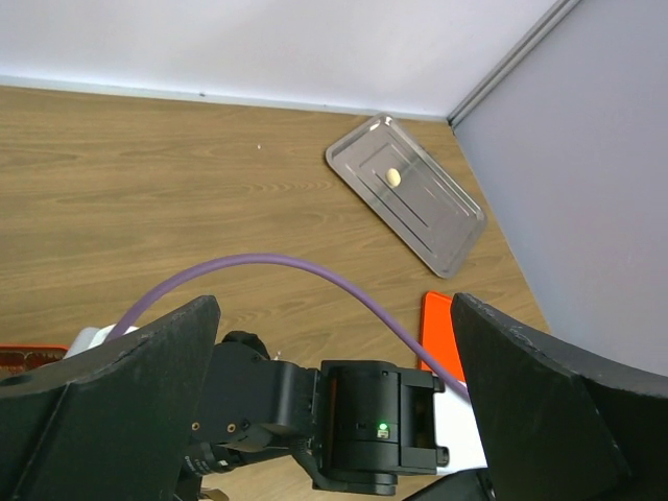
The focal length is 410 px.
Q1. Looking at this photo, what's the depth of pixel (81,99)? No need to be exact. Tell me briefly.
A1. It's roughly 61 centimetres from the lens.

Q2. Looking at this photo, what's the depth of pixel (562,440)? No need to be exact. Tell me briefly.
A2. It's roughly 8 centimetres from the lens.

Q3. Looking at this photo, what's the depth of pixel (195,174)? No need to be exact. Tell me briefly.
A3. It's roughly 64 centimetres from the lens.

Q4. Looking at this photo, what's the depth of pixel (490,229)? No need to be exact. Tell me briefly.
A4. It's roughly 92 centimetres from the lens.

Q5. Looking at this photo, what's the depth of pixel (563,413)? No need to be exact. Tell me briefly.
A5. It's roughly 8 centimetres from the lens.

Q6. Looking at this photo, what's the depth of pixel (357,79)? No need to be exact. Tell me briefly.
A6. It's roughly 83 centimetres from the lens.

